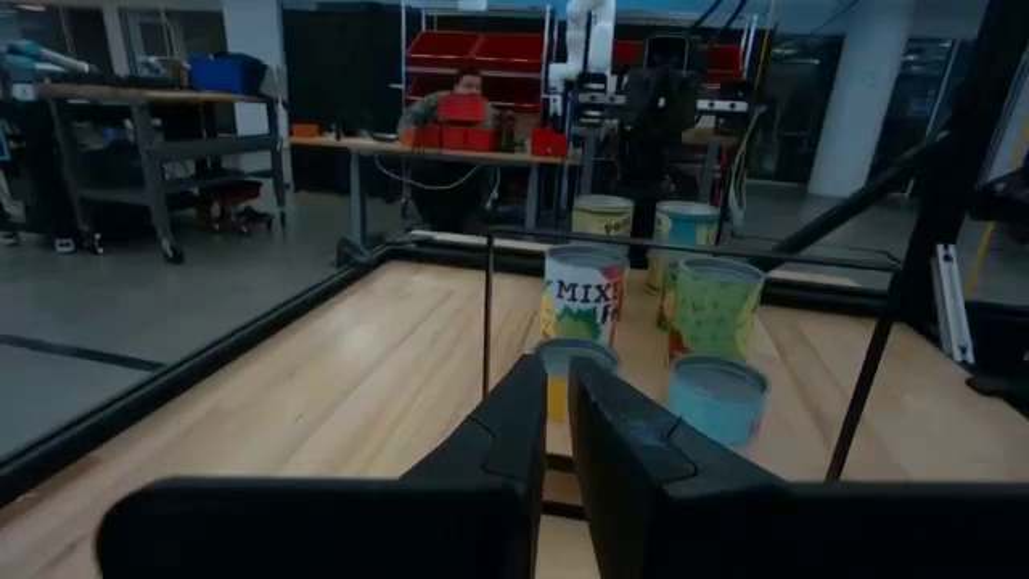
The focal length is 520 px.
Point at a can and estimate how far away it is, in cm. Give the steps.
Location: (719, 388)
Opposite edges: (669, 389), (762, 410)
Size in the image = sqrt((762 - 669)**2 + (410 - 389)**2) = 95 px
Actual size ~ 5.9 cm
Depth = focal length * actual size / size in the image = 520 * 5.9 / 95 = 32.3 cm
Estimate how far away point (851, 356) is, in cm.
58.4
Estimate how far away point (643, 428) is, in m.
0.072
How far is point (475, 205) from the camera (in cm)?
359.6
